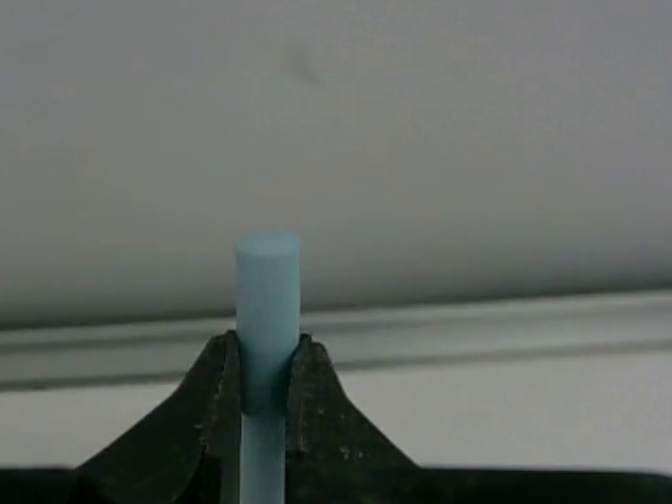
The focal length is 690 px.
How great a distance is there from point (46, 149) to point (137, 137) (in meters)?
0.050

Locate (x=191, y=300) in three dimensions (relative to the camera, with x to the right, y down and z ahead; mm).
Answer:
(-106, 35, 496)

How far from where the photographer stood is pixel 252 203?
1.364 ft

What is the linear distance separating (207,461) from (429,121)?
31.1 cm

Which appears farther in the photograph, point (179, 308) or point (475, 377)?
point (179, 308)

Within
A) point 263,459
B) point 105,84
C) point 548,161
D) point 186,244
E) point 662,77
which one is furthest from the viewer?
point 186,244

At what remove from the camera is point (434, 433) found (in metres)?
0.444

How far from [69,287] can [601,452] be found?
1.220ft

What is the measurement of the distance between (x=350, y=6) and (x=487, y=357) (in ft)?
0.883

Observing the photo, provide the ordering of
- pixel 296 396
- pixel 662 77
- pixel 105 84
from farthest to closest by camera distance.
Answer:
pixel 662 77 → pixel 105 84 → pixel 296 396

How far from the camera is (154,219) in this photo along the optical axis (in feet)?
1.373

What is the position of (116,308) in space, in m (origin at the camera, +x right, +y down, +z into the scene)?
(-0.162, 0.042, 0.496)

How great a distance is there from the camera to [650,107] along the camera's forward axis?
37.5 cm

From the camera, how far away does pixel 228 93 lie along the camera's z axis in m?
0.342

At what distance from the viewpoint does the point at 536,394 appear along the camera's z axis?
0.460 meters

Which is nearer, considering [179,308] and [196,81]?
[196,81]

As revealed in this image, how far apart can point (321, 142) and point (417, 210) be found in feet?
0.291

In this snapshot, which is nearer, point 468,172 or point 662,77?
point 662,77

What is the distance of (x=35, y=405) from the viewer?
44.5cm

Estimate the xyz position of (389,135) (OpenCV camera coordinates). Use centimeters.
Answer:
(2.9, -6.3, 37.7)

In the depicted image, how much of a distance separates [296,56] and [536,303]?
0.283 metres

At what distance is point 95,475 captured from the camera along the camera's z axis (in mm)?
75

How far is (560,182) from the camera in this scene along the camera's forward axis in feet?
1.387
